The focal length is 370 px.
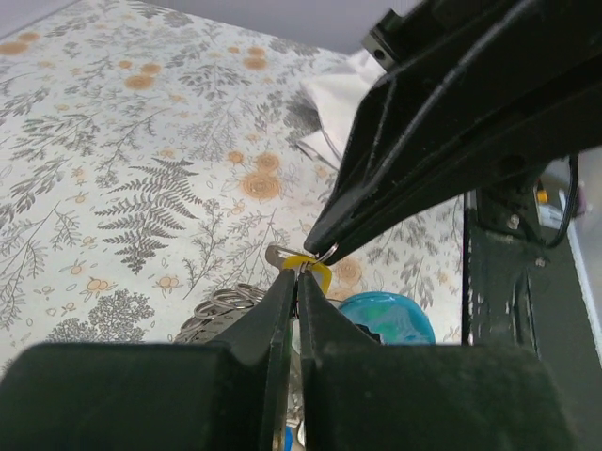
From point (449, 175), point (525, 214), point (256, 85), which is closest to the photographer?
point (449, 175)

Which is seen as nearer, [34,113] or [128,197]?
[128,197]

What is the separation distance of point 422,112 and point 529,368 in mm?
99

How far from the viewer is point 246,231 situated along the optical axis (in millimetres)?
372

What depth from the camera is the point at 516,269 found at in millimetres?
380

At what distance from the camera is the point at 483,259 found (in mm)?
384

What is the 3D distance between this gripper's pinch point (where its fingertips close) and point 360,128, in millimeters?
74

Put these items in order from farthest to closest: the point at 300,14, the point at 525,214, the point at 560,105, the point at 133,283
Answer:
the point at 300,14 → the point at 525,214 → the point at 133,283 → the point at 560,105

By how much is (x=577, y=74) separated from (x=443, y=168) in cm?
4.2

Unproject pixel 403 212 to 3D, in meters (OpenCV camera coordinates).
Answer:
(0.037, -0.006, 0.135)

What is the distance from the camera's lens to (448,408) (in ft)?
0.10

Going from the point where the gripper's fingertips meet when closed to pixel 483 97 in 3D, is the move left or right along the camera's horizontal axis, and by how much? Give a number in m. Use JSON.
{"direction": "right", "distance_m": 0.057}

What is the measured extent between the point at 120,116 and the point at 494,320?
48.5 centimetres

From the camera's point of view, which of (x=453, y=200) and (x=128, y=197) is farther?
(x=453, y=200)

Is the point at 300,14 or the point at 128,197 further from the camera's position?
the point at 300,14

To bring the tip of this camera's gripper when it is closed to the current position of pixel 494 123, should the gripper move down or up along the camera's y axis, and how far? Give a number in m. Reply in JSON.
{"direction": "up", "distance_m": 0.052}

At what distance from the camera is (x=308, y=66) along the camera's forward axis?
23.68 inches

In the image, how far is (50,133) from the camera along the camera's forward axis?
1.397 ft

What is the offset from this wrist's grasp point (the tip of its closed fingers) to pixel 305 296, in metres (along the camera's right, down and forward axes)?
(0.004, 0.002, -0.038)

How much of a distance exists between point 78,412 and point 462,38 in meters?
0.14

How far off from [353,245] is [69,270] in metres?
0.29

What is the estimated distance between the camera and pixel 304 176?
1.425ft

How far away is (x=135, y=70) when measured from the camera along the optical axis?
0.53m

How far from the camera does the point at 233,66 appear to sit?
574mm

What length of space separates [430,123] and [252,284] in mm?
250

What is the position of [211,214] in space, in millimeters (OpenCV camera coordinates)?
(-96, -16, 380)

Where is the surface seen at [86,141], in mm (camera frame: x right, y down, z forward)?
(-255, -105, 425)
